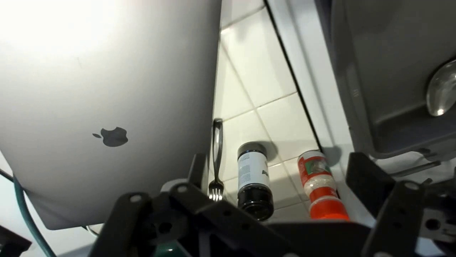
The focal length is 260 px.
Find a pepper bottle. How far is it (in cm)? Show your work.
Position in the image: (253, 171)
Endpoints: (238, 182), (269, 180)
Span in the image = √((269 - 238)² + (182 - 180)²) = 31 px
Real span ≈ 4.2 cm
Depth = focal length × real span / span in the image = 260 × 4.2 / 31 = 35.2 cm
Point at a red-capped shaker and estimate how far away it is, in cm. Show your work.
Position in the image: (321, 185)
Endpoints: (306, 194), (335, 182)
Span in the image = √((335 - 306)² + (194 - 182)²) = 31 px
Real span ≈ 4.3 cm
Depth = focal length × real span / span in the image = 260 × 4.3 / 31 = 36.1 cm
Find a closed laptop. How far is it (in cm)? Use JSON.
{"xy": [153, 106], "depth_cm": 31.1}
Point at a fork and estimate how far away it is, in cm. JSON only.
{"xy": [217, 150], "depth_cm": 39.5}
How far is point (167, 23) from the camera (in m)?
0.258
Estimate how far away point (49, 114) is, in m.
0.290
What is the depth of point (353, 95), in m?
0.259
